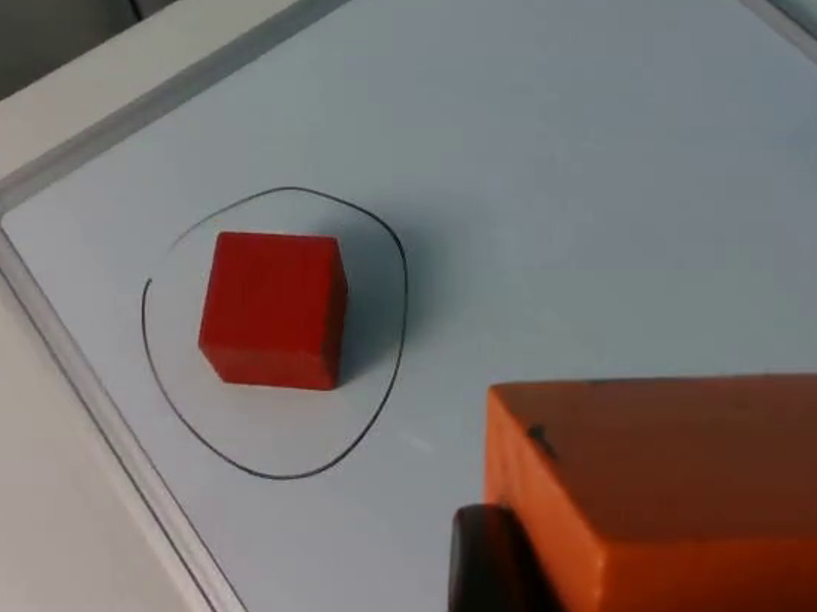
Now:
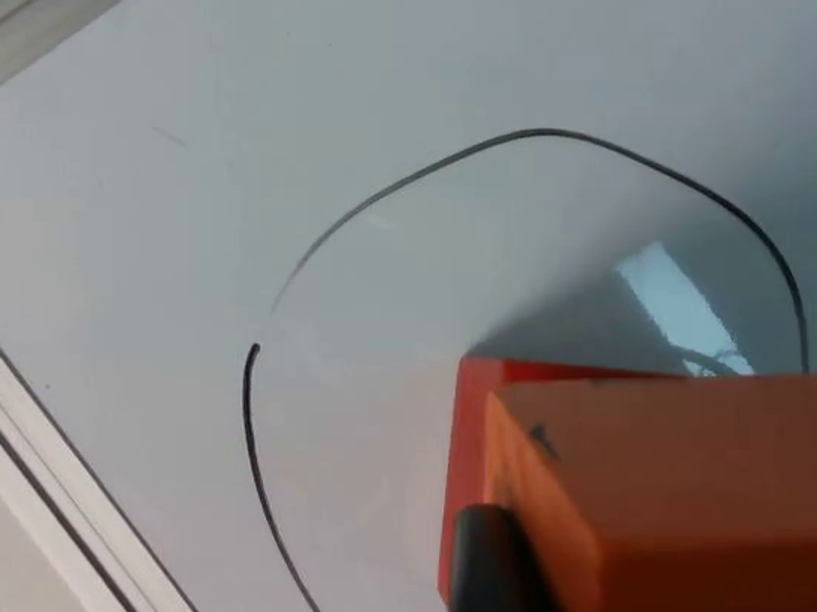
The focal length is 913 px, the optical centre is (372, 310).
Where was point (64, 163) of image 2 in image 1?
[77, 211]
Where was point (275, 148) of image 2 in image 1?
[173, 201]
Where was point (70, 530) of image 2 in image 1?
[60, 371]
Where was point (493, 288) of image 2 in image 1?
hidden
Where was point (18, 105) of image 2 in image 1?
[60, 189]
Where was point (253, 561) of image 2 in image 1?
[144, 383]
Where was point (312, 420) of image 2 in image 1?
[179, 318]
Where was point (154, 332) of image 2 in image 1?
[109, 281]
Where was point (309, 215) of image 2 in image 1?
[186, 228]
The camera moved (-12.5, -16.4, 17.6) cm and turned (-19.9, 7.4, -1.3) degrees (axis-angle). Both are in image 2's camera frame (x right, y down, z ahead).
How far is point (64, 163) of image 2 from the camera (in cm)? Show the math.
In image 1: (77, 211)
Lens distortion: small
With the camera's turn undone = (77, 211) rotated by (19.9, -7.4, 1.3) degrees = (-96, -164)
Shift in y = -164 − 163 = -327 px
Pixels from centre = -164 − 310 = -474 px
Depth = (focal length × move down − pixels from centre × move ahead) / shift = (913 × (-16.4) − (-474) × 17.6) / (-327) = (-14973.2 − (-8342.4)) / (-327) = -6630.8 / (-327) = 20.3 cm
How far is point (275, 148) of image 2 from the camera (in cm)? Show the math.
In image 1: (173, 201)
Lens distortion: small
With the camera's turn undone = (173, 201) rotated by (19.9, -7.4, 1.3) degrees = (20, -169)
Shift in y = -169 − 148 = -317 px
Pixels from centre = -169 − 310 = -479 px
Depth = (focal length × move down − pixels from centre × move ahead) / shift = (913 × (-16.4) − (-479) × 17.6) / (-317) = (-14973.2 − (-8430.4)) / (-317) = -6542.8 / (-317) = 20.6 cm
